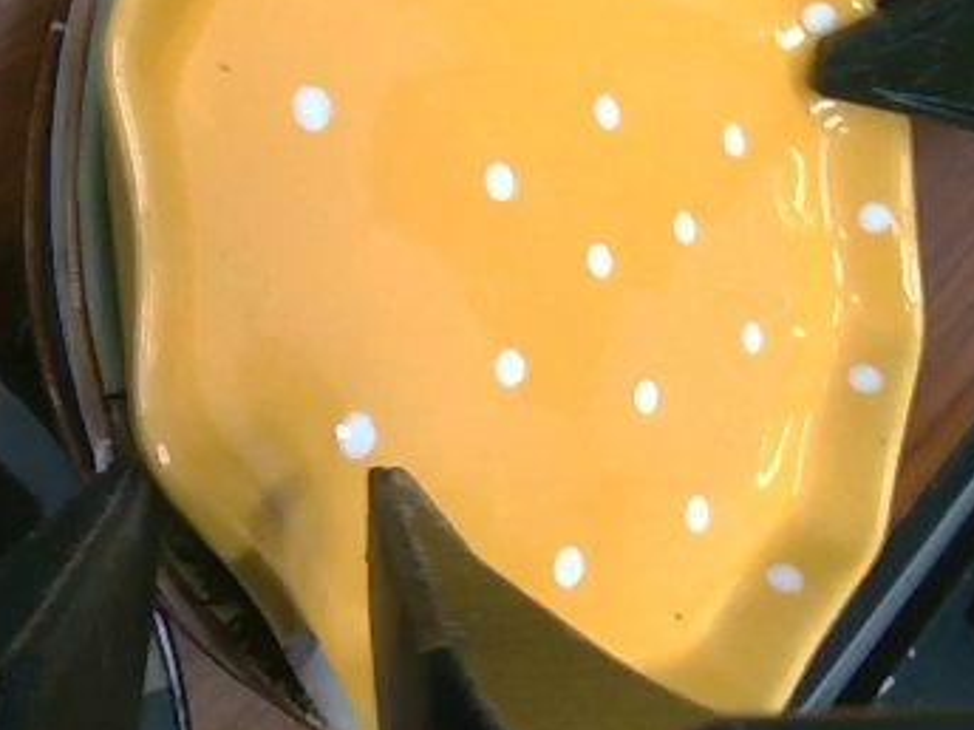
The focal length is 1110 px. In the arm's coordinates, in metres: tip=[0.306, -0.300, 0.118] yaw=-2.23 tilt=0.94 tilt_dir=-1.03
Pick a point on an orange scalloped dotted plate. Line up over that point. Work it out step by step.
Orange scalloped dotted plate: at (496, 207)
Spot straight below the gripper: (249, 477)
Gap right in the image ~ 0.053 m
Gap up in the image ~ 0.041 m
Image right, in the arm's axes = (cos(yaw), sin(yaw)) = (cos(-2.23), sin(-2.23)) = (-0.612, -0.790)
Image up, in the arm's axes = (-sin(yaw), cos(yaw)) = (0.790, -0.612)
Move = gap right * image right + gap up * image up = 0.053 * (-0.612, -0.790) + 0.041 * (0.790, -0.612) = (0.000, -0.067) m
Target = tip + move = (0.306, -0.300) + (0.000, -0.067) = (0.306, -0.367) m
Length of the move = sqrt(0.000**2 + (-0.067)**2) = 0.067 m
Lined up before moving (within 0.02 m)? 0.067 >= 0.02, so no
